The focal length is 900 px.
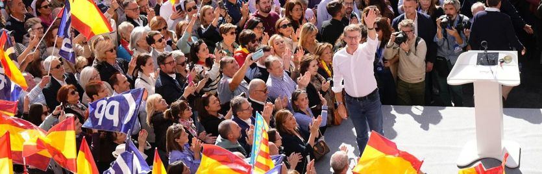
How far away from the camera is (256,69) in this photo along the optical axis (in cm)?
1034

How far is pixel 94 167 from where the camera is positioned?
6.99m

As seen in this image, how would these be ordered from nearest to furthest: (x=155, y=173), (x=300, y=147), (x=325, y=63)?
(x=155, y=173)
(x=300, y=147)
(x=325, y=63)

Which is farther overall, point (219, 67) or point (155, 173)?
point (219, 67)

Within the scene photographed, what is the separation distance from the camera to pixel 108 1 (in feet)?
40.0

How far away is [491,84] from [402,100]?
258 centimetres

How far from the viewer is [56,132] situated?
747 centimetres

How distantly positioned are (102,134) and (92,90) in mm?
779

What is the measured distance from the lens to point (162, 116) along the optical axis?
895 centimetres

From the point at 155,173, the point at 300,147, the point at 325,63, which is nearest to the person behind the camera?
the point at 155,173

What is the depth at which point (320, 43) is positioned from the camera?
10.9 metres

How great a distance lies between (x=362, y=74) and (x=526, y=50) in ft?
17.2

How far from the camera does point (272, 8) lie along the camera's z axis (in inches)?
501

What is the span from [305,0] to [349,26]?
4.24 meters

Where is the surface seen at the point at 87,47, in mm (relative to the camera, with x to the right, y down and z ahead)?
(-2172, -472, 10688)

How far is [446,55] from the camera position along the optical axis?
11.5m

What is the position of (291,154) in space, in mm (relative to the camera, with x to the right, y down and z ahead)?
(196, 639, 8516)

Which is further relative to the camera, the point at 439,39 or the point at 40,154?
the point at 439,39

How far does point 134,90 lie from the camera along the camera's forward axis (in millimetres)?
8328

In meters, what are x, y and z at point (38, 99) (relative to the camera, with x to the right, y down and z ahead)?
(-2.39, 0.13, 9.29)

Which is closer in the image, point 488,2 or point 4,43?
point 4,43

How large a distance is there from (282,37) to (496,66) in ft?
9.83

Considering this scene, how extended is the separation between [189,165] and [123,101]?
84 cm
